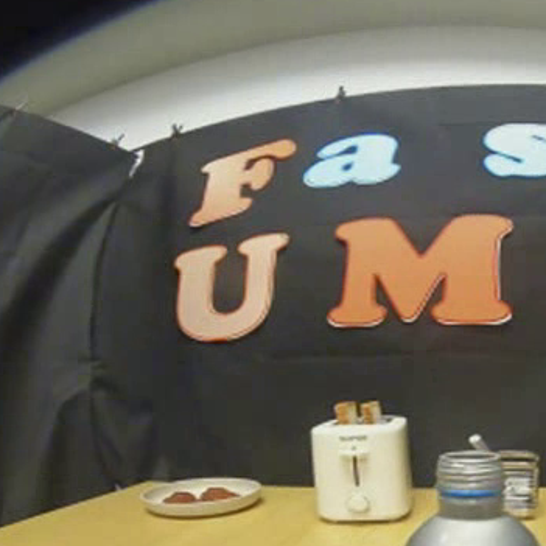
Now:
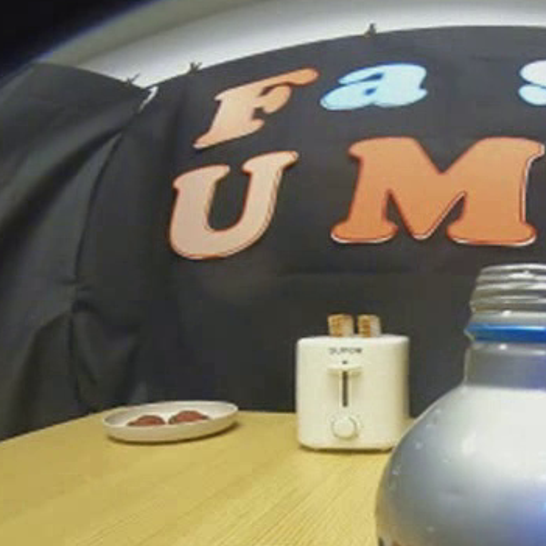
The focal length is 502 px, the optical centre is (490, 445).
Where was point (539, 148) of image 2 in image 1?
[507, 224]
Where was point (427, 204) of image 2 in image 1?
[411, 287]
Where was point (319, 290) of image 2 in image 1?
[322, 372]
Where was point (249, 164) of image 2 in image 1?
[244, 245]
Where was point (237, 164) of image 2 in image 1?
[233, 245]
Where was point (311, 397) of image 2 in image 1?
[327, 478]
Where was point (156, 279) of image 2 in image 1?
[168, 358]
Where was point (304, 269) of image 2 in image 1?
[306, 352]
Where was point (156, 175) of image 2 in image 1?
[154, 249]
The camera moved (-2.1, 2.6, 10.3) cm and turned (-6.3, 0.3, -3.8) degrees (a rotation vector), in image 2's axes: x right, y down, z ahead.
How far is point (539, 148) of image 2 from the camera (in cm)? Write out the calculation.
In image 1: (507, 224)
Lens distortion: too large to triangulate
Depth ≈ 78.6 cm
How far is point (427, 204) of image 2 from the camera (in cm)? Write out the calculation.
In image 1: (411, 287)
Lens distortion: too large to triangulate
Depth ≈ 82.9 cm
